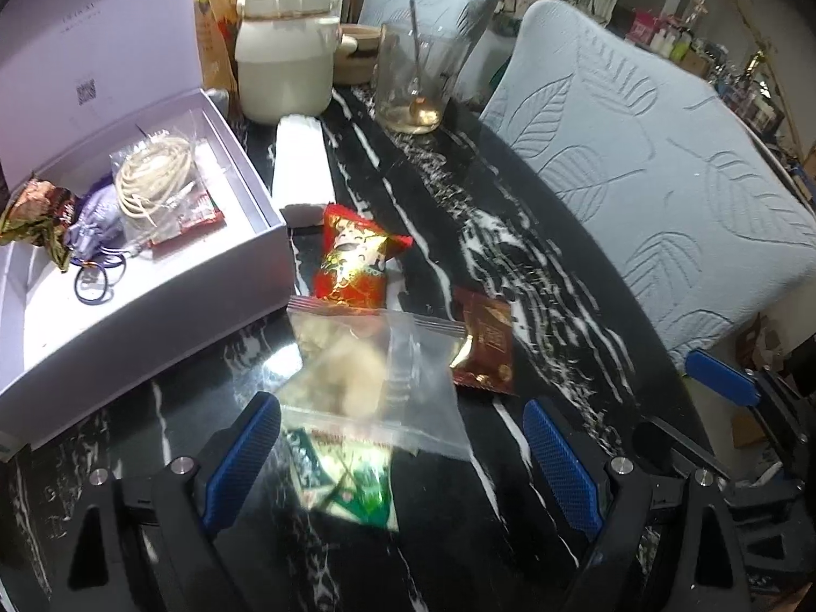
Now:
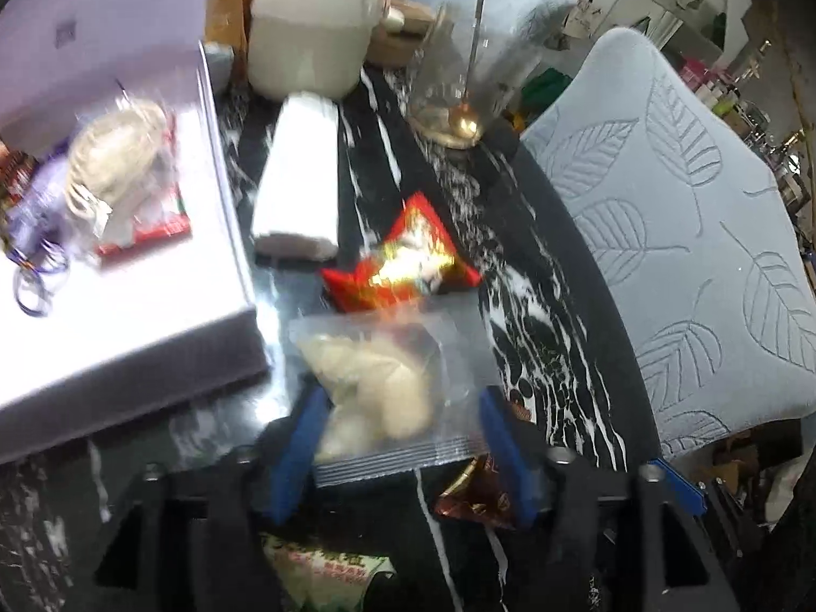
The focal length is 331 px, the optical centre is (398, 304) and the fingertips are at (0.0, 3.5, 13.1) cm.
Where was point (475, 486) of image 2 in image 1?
[476, 358]
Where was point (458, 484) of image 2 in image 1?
[461, 359]
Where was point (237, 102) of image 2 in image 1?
[238, 132]
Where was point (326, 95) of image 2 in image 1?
[309, 114]
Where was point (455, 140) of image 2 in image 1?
[419, 128]
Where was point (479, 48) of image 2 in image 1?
[422, 50]
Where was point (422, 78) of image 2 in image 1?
[382, 86]
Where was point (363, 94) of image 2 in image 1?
[338, 109]
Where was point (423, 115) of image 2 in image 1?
[389, 114]
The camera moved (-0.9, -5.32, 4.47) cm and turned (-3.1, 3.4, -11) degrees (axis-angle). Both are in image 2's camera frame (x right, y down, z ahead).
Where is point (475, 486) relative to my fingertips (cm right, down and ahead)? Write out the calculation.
In image 1: (476, 358)
Lens distortion: too large to triangulate
Depth ≈ 12.4 cm
Right of the camera ≈ 3.3 cm
Down from the camera ≈ 7.8 cm
From the fingertips = (right, down, depth) - fingertips = (3.3, 7.8, 12.4) - (0.0, 3.5, 13.1) = (3.3, 4.3, -0.7) cm
Would the fingertips close on that exact spot? no
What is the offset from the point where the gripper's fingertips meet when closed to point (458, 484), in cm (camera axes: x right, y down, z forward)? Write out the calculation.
In image 1: (461, 359)
Lens distortion: too large to triangulate
Depth ≈ 12.4 cm
Right of the camera ≈ 2.5 cm
Down from the camera ≈ 7.7 cm
From the fingertips = (right, down, depth) - fingertips = (2.5, 7.7, 12.4) - (0.0, 3.5, 13.1) = (2.5, 4.2, -0.7) cm
Would the fingertips close on that exact spot? no
